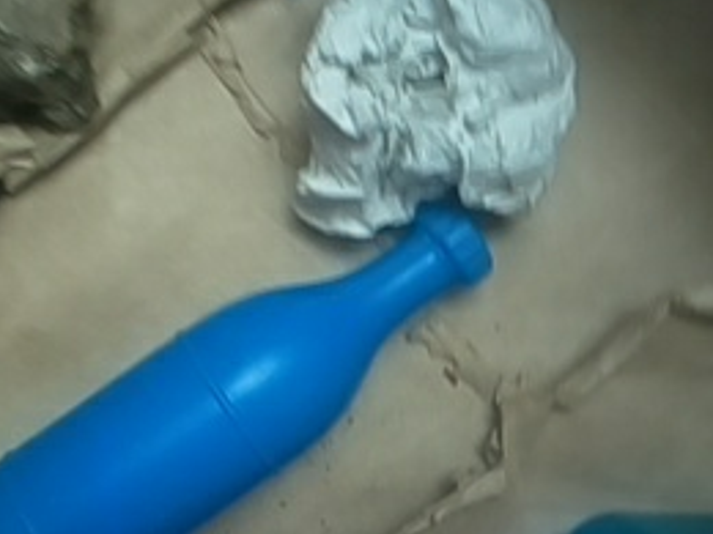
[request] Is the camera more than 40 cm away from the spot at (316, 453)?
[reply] no
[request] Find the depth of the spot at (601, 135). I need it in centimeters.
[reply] From the lens, the spot at (601, 135) is about 19.3 cm away.
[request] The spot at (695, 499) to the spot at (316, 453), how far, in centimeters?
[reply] The estimated distance from the spot at (316, 453) to the spot at (695, 499) is 7.4 cm.
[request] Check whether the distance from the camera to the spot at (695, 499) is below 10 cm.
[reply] no
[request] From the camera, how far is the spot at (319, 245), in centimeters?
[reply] From the lens, the spot at (319, 245) is about 18.5 cm away.
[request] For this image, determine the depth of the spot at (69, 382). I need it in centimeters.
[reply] Along the camera's viewing axis, the spot at (69, 382) is 17.6 cm out.
